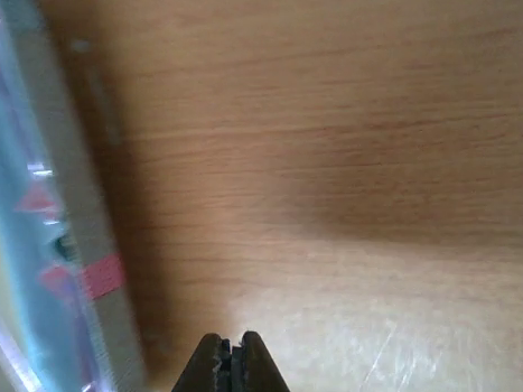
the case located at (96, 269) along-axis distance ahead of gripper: 1 in
